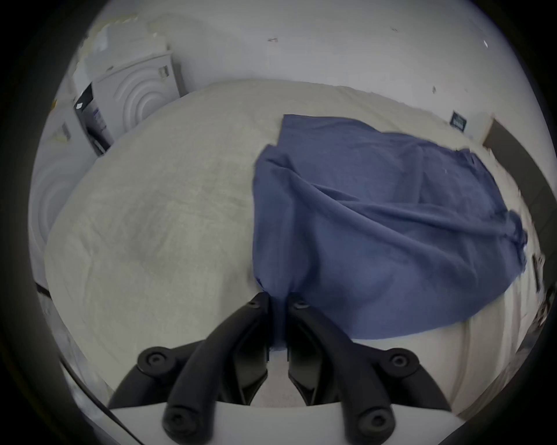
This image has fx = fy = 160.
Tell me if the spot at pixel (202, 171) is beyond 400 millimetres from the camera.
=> Nope
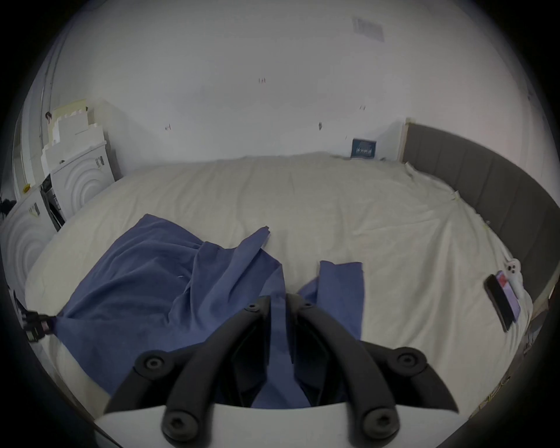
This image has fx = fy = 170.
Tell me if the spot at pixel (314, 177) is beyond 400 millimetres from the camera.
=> Yep
